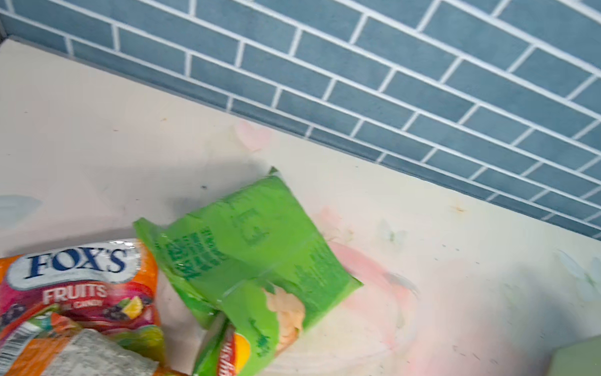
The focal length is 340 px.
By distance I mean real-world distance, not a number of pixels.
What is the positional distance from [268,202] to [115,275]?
5.92 inches

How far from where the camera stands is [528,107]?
0.46 metres

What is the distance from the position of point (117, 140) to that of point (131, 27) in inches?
5.15

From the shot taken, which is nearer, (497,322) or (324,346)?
(324,346)

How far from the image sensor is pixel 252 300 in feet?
0.81

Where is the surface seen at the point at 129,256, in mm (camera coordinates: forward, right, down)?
(297, -156, 59)

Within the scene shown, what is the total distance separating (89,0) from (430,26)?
0.39 m

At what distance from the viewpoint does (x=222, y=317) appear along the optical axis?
250 millimetres

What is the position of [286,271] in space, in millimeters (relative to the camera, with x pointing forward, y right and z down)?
(298, -14, 72)

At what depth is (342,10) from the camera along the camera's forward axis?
39.1cm

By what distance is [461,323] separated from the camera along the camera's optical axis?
421 mm

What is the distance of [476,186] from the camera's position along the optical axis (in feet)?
1.86

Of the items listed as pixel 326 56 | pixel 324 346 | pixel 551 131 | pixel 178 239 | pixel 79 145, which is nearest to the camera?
pixel 178 239

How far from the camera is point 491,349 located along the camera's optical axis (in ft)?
1.36

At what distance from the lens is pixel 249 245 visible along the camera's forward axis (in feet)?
0.94

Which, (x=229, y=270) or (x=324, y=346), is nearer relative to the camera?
(x=229, y=270)

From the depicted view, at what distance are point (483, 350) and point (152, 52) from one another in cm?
54.7

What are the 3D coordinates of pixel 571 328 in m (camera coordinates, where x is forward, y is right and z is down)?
(0.481, 0.392, 0.191)

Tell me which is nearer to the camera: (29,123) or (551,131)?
(29,123)

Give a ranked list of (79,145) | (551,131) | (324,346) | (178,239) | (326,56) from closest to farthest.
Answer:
(178,239)
(324,346)
(79,145)
(326,56)
(551,131)

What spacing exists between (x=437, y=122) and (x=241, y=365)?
40.0 centimetres

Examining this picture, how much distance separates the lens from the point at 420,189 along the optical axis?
52.2 centimetres

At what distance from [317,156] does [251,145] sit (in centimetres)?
9.4
